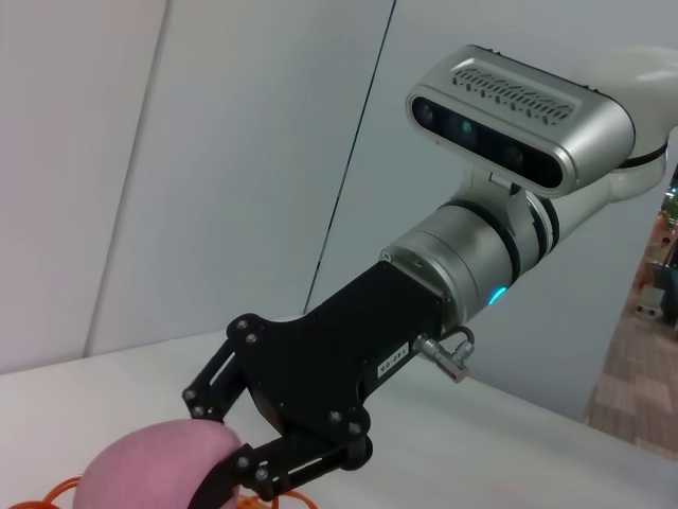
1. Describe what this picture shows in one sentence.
A robot arm with a silver camera unit and a black gripper reaches down to a smooth pink object on a white surface, with pale panels behind it.
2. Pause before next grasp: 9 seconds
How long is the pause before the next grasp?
The pause before the next grasp is 9 seconds.
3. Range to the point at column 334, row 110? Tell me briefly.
The point at column 334, row 110 sits 79.1cm from the camera.
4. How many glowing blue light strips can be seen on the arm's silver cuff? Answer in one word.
One
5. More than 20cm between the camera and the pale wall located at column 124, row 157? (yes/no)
Yes.
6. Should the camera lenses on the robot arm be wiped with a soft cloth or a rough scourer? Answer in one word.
Soft
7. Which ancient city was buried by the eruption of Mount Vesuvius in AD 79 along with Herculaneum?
Pompeii
